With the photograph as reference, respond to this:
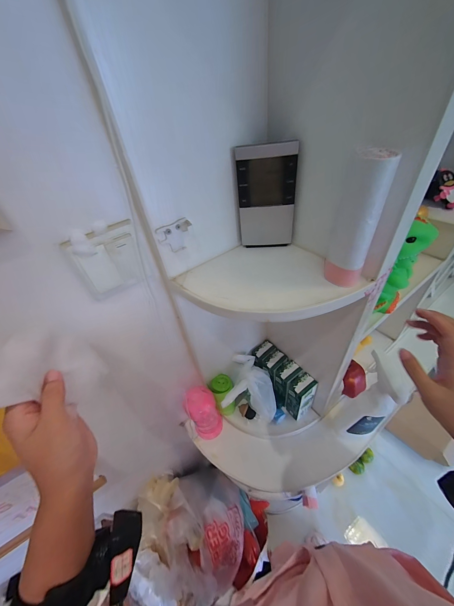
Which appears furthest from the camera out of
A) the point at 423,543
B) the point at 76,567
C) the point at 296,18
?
the point at 423,543

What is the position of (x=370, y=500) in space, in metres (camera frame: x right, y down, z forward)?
(0.661, 0.905, 1.088)

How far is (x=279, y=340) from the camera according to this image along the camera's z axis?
617mm

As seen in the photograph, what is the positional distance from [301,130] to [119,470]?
75.6cm

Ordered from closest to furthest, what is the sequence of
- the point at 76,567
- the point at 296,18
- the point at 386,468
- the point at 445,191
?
the point at 76,567
the point at 296,18
the point at 445,191
the point at 386,468

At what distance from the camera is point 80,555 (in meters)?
0.210

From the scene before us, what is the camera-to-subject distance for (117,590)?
233 mm

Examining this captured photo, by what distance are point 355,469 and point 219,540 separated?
2.738 feet

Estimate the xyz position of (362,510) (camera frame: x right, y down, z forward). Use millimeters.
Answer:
(613, 942, 1073)

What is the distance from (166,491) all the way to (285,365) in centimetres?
52.3

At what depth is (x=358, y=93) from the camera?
221 millimetres

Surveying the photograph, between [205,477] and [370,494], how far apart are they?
0.841m

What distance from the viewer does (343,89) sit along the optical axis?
23.2 cm

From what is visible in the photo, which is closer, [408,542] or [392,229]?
[392,229]

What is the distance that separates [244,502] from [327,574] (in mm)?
795

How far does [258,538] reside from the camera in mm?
840

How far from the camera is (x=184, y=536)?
0.641 m

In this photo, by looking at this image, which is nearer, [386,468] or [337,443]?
[337,443]

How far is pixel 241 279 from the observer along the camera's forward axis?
14.75 inches

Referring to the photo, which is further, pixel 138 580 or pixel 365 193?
pixel 138 580

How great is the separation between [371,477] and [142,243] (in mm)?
1488

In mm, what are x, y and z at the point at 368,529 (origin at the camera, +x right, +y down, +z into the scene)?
(613, 981, 1025)

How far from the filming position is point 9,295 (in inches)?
10.07
